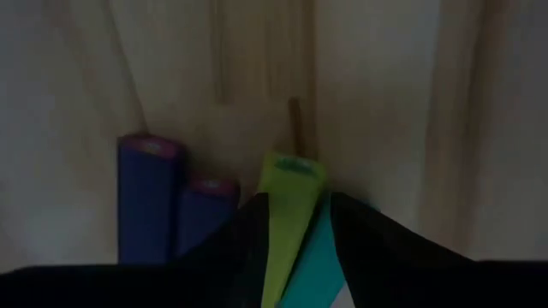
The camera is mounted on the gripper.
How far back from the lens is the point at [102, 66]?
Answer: 0.106 metres
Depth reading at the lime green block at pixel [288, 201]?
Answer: 0.107 metres
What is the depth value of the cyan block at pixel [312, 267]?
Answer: 0.117 metres
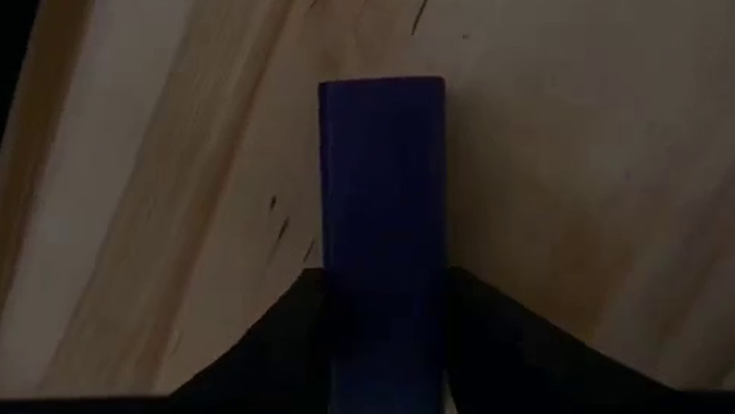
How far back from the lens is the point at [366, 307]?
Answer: 0.093 metres
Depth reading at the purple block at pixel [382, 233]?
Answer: 0.091 metres
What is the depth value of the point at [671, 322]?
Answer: 0.092 metres
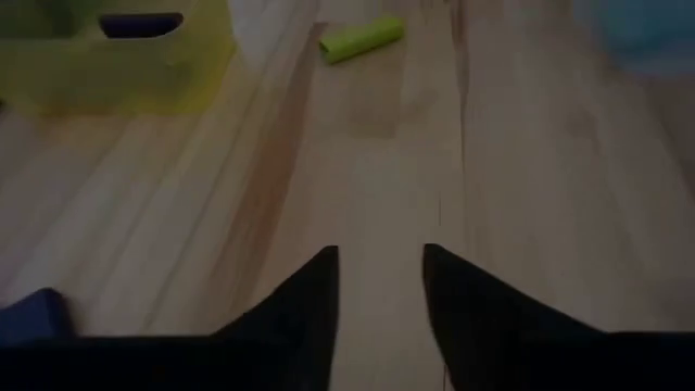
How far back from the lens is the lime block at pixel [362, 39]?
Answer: 0.301 metres
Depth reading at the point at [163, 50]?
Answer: 0.231 metres
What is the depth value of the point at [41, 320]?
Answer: 0.174 metres
